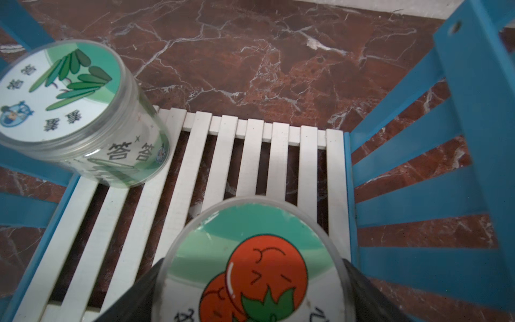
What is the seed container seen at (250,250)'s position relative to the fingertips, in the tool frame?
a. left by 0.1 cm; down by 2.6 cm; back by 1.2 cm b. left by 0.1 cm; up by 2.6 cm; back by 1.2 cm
b

